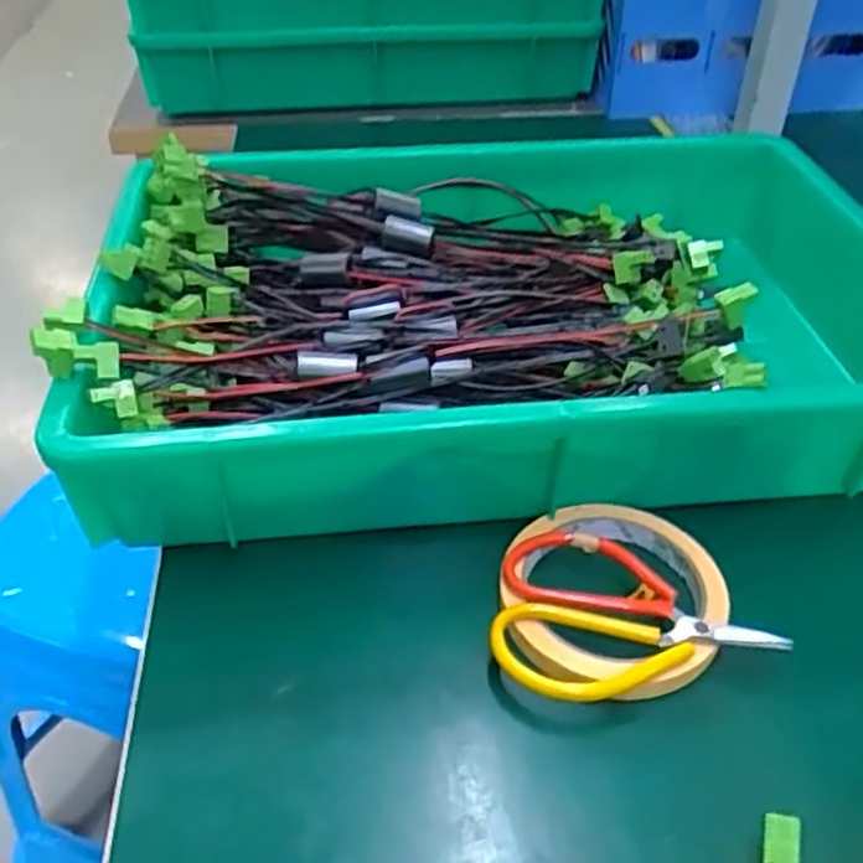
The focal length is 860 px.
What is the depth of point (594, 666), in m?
0.364
